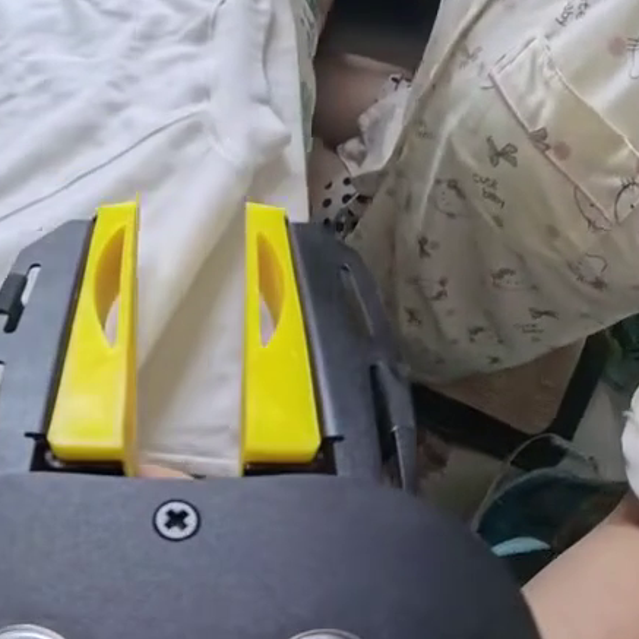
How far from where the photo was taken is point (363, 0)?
4.863 ft

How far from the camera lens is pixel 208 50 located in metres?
0.465

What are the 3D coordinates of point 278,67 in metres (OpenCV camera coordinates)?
(-0.040, -0.331, 0.482)

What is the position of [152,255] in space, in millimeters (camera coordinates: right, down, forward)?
(-165, -61, 386)

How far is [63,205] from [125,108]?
0.153 metres

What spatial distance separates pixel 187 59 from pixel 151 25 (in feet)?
0.340

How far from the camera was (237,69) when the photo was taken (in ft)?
1.521

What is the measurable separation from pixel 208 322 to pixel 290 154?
220 millimetres

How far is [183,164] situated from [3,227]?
0.228 m

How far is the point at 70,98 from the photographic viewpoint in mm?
407

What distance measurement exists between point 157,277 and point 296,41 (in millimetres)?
400

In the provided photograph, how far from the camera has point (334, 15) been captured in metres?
1.447

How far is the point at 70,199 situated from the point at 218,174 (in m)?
0.174

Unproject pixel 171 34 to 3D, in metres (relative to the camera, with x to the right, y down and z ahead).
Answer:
(-0.193, -0.402, 0.460)

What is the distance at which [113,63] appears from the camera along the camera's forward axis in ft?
1.416

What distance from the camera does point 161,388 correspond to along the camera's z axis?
0.375 metres

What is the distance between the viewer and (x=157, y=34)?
45.6cm

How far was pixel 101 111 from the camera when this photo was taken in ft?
1.356
